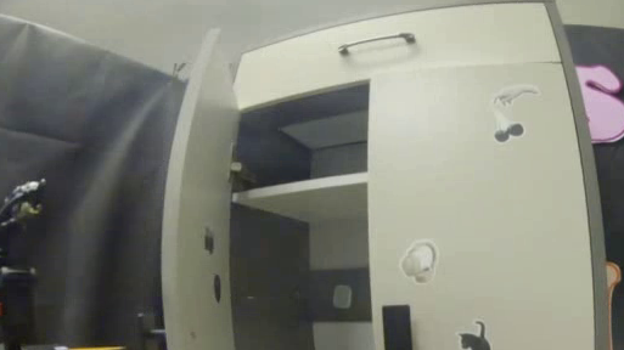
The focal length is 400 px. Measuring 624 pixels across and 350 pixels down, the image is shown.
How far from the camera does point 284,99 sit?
1.973 ft

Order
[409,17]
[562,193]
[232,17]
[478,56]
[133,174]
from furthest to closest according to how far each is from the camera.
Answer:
[232,17], [133,174], [409,17], [478,56], [562,193]

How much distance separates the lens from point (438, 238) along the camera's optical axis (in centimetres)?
40.9

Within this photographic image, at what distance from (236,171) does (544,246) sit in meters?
0.45

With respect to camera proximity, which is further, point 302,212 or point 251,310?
point 302,212

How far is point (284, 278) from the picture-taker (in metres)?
0.70

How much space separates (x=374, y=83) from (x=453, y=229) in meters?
0.26

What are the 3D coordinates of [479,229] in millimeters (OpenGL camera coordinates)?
(182, -64, -392)

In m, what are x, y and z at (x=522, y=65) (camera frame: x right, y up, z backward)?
(0.252, 0.180, -0.444)

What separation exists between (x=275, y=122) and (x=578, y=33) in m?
0.75

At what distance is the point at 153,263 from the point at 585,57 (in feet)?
4.04

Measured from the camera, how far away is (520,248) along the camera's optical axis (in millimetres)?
365

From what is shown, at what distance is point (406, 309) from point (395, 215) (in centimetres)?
12.4

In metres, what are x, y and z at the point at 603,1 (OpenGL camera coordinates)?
(1.386, 1.248, -1.541)

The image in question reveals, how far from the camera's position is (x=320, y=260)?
2.576 feet

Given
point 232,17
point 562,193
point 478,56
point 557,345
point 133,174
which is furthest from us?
point 232,17

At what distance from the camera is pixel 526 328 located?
1.083ft

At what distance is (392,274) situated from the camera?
418 millimetres

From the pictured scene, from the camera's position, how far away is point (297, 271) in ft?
2.44

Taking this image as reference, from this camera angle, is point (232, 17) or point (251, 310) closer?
point (251, 310)

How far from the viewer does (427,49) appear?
0.52 m

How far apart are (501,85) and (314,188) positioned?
292mm

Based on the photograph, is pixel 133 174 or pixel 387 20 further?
pixel 133 174
